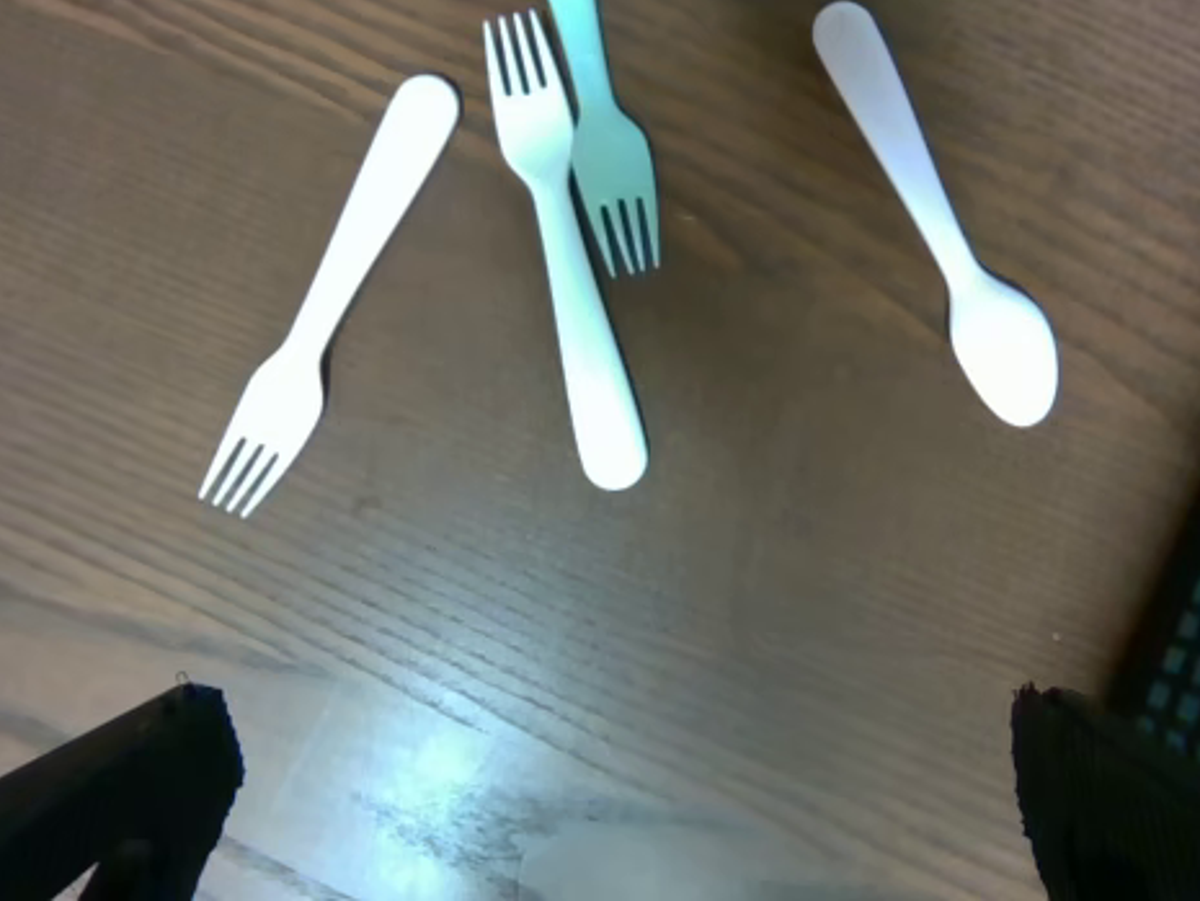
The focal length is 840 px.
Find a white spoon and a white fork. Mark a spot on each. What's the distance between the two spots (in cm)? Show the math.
White spoon: at (1002, 336), depth: about 28.6 cm
White fork: at (274, 422), depth: about 28.4 cm
Gap across the image: about 25.0 cm
Depth gap = 28.6 - 28.4 = 0.2 cm
Total distance = sqrt(gap across the image^2 + depth gap^2) = sqrt(25.0^2 + 0.2^2) = 25.0 cm
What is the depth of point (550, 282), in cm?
28.7
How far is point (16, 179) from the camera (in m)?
0.28
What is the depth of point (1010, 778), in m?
0.29
